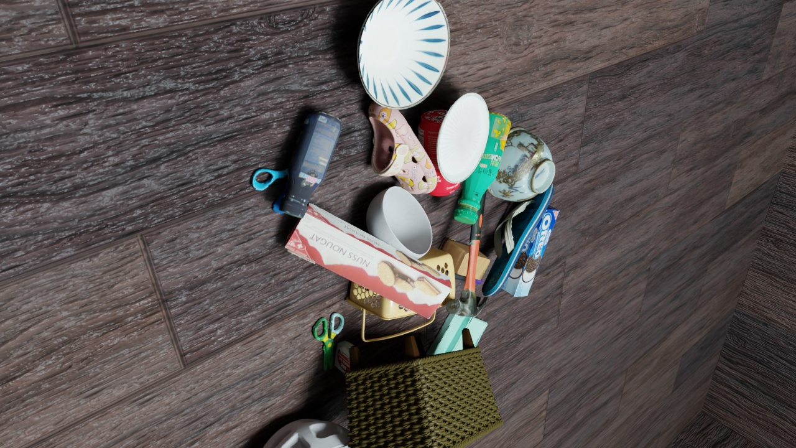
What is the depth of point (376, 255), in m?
0.908
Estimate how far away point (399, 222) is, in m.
0.970
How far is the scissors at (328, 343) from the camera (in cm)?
108.4
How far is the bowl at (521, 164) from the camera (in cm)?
119.2
